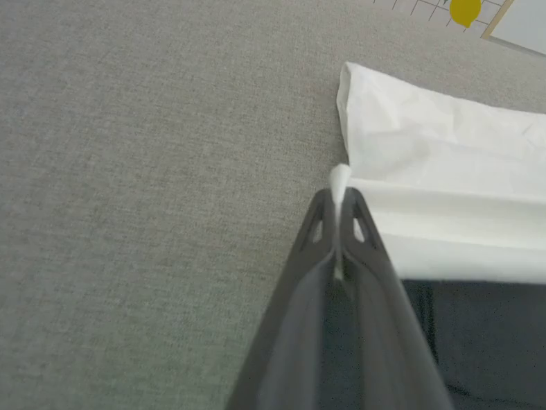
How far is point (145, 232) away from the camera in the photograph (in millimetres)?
169

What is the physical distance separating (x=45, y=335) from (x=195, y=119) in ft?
0.402

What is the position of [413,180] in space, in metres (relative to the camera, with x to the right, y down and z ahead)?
(0.078, -0.013, 0.181)

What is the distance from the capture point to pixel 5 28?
8.85 inches

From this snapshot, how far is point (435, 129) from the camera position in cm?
21.3

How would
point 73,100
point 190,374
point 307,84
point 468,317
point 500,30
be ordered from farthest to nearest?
point 500,30 > point 307,84 > point 73,100 > point 468,317 > point 190,374

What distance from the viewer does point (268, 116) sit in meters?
0.212

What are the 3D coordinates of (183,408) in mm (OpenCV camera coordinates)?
(-33, 76, 138)

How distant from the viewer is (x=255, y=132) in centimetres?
20.4

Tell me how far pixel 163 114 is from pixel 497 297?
8.37 inches

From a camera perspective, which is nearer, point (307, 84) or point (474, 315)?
point (474, 315)

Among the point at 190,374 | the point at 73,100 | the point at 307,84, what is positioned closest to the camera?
the point at 190,374

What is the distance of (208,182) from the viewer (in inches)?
7.26

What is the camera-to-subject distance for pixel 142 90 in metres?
0.210

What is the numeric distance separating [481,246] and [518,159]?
8.3 centimetres

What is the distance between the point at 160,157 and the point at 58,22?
0.133 m

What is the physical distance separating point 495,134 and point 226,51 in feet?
0.654

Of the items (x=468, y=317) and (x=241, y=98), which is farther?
(x=241, y=98)

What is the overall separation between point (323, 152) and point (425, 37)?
208 millimetres

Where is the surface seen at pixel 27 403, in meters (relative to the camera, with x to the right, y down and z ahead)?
(-0.087, 0.070, 0.135)

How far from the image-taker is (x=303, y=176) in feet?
0.631

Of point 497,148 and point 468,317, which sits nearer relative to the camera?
point 468,317

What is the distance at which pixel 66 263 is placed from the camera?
15.9 centimetres
